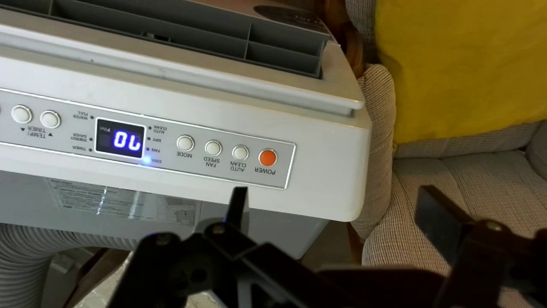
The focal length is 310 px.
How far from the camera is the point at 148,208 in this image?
13.88 inches

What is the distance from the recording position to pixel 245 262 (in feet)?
0.296

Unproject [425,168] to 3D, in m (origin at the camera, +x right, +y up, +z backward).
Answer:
(0.365, -0.031, -0.763)

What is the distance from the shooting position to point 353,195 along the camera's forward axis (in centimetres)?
32.8

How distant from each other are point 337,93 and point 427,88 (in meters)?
0.362

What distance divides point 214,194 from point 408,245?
1.561 feet

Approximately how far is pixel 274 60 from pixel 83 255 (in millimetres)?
1397

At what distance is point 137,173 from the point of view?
0.972ft

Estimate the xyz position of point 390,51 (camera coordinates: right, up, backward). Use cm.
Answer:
(20.4, 18.6, -55.7)

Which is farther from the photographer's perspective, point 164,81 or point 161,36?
point 161,36

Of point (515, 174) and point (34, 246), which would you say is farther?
point (515, 174)

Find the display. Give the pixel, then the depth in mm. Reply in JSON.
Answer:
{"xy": [121, 137], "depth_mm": 285}

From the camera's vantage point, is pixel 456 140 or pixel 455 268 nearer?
pixel 455 268

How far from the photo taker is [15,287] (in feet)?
2.143

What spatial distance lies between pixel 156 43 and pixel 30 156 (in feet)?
0.498

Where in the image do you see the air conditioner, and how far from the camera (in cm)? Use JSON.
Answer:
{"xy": [324, 149], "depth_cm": 30.8}

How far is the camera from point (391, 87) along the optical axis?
533 millimetres

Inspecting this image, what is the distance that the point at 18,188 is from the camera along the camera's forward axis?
12.98 inches

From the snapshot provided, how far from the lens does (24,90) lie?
266 millimetres
